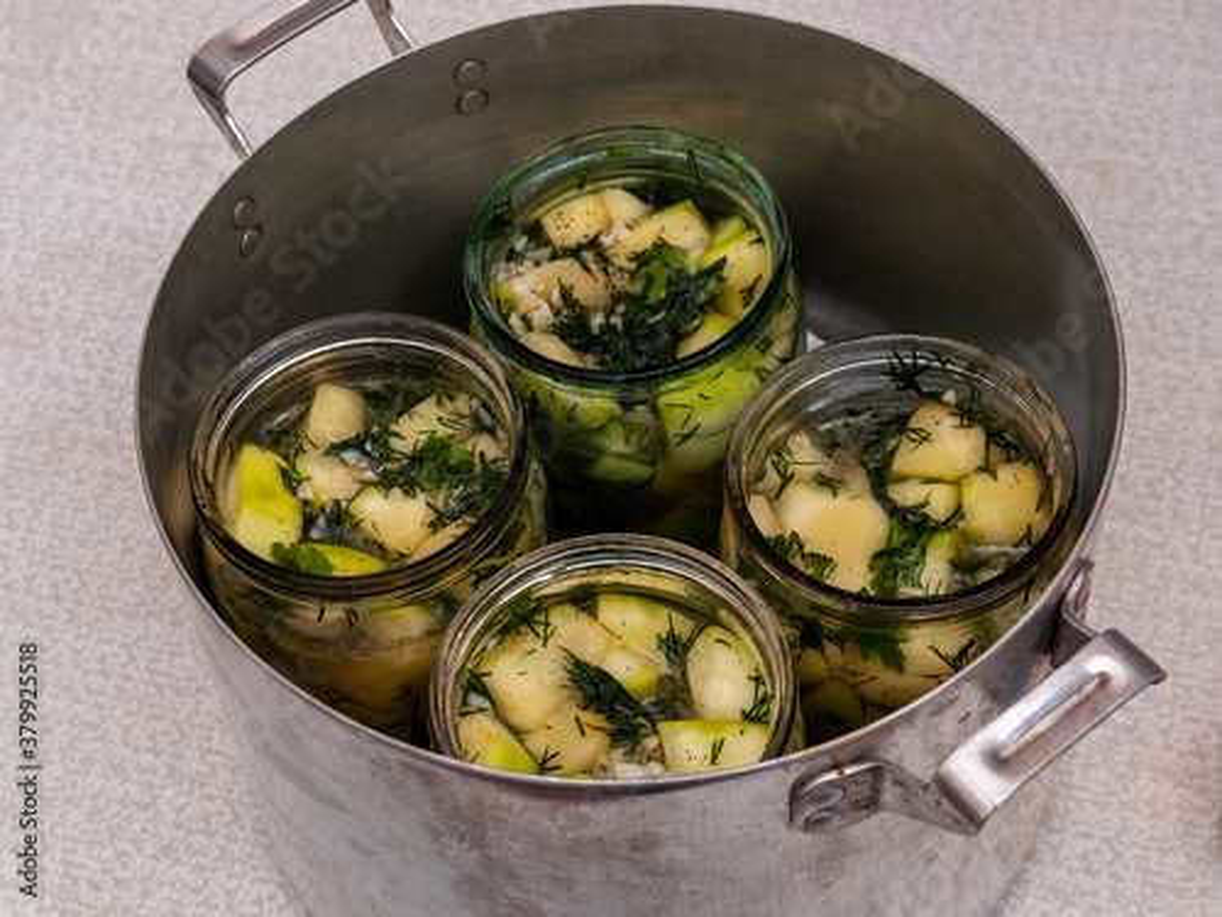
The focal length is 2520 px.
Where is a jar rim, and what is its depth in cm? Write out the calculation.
Position in the image: (871, 602)
Edge pixels: (734, 431), (1069, 534)
Apparent span = sqrt((1069 - 734)^2 + (534 - 431)^2) = 350 px
Real span: about 8.8 cm
Depth = focal length * real span / apparent span = 2520 * 8.8 / 350 = 63.4 cm
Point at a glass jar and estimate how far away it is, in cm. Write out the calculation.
Position in the image: (392, 597)
Edge pixels: (353, 715), (362, 314)
Apparent span = sqrt((362 - 353)^2 + (715 - 314)^2) = 401 px
Real span: about 10.7 cm
Depth = focal length * real span / apparent span = 2520 * 10.7 / 401 = 67.2 cm
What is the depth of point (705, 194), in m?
0.757
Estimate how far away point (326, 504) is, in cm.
69.6
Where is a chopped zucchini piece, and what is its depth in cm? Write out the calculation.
Position in the image: (260, 500)
Edge pixels: (248, 443), (270, 558)
Apparent span = sqrt((270 - 248)^2 + (558 - 443)^2) = 117 px
Real span: about 3.2 cm
Depth = focal length * real span / apparent span = 2520 * 3.2 / 117 = 68.9 cm
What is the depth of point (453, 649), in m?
0.647
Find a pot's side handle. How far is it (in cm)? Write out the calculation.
Position in the image: (991, 747)
Edge pixels: (800, 830), (1147, 659)
Apparent span = sqrt((1147 - 800)^2 + (830 - 659)^2) = 387 px
Real span: about 9.0 cm
Depth = focal length * real span / apparent span = 2520 * 9.0 / 387 = 58.6 cm
